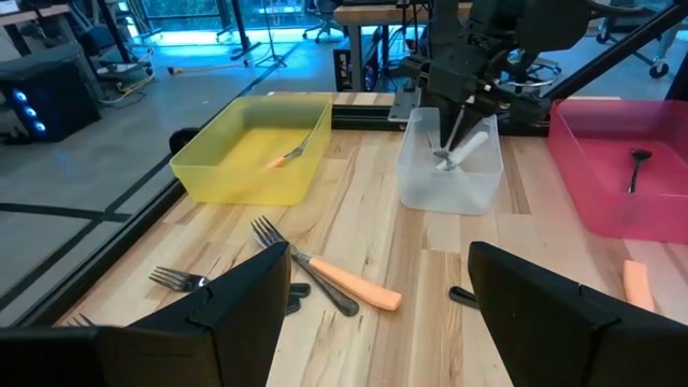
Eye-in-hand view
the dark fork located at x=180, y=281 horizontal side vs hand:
left
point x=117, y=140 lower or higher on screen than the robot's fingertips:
higher
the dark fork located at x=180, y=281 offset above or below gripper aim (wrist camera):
down 16 cm
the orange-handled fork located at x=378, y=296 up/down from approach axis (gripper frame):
down 15 cm
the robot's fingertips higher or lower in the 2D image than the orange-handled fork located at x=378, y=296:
higher
